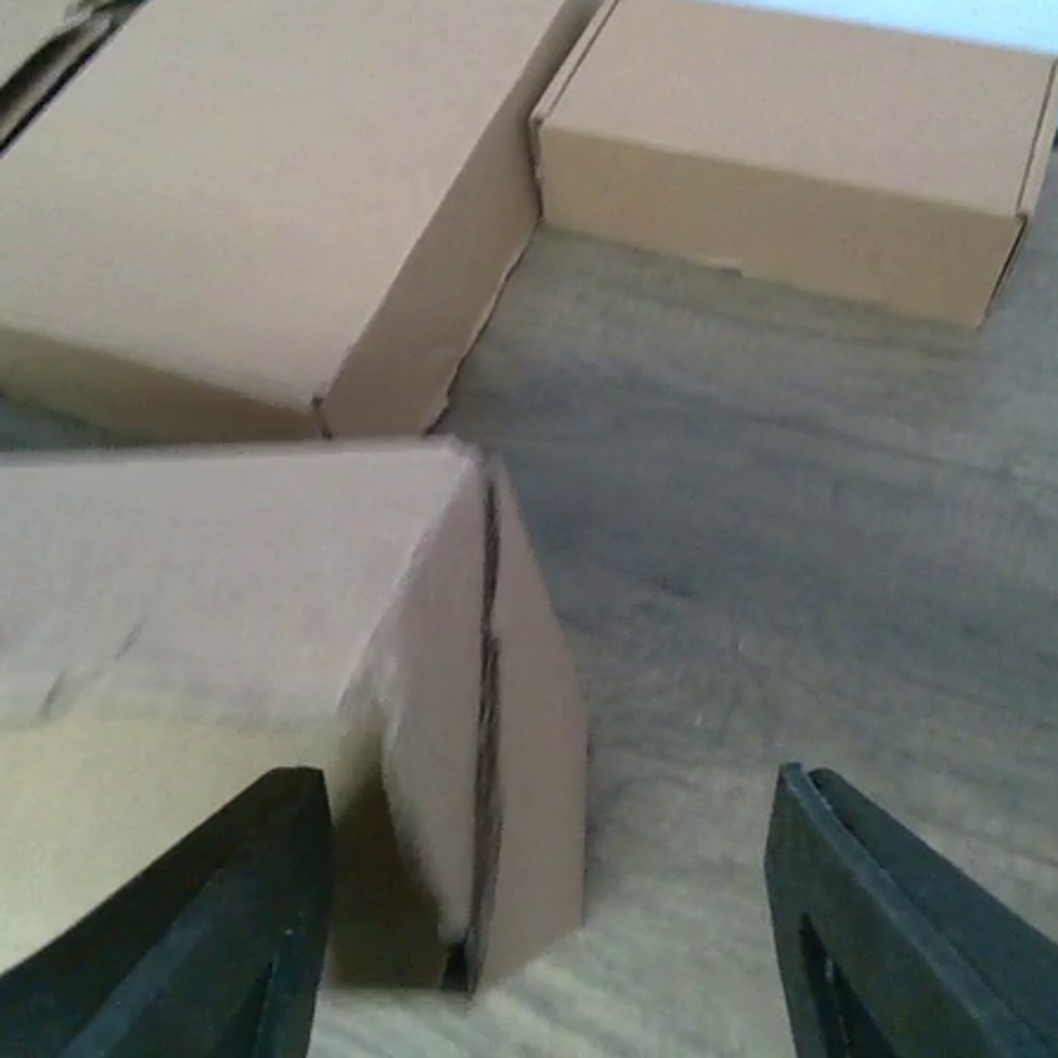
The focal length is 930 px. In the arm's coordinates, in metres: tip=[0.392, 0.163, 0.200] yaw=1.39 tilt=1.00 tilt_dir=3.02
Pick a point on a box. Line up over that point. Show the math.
Box: pixel (827, 157)
Spot straight below the gripper: (607, 970)
Error right in the image ≈ 0.089 m
Error up in the image ≈ 0.254 m
Image right, in the arm's axes = (cos(yaw), sin(yaw)) = (cos(1.39), sin(1.39)) = (0.180, 0.984)
Image up, in the arm's axes = (-sin(yaw), cos(yaw)) = (-0.984, 0.180)
Move = error right × image right + error up × image up = 0.089 × (0.180, 0.984) + 0.254 × (-0.984, 0.180) = (-0.234, 0.133) m
New position = tip + move = (0.392, 0.163) + (-0.234, 0.133) = (0.158, 0.296) m
Length of the move = √((-0.234)² + 0.133²) = 0.269 m
Already lined up (within 0.02 m)? 0.269 ≥ 0.02, so no
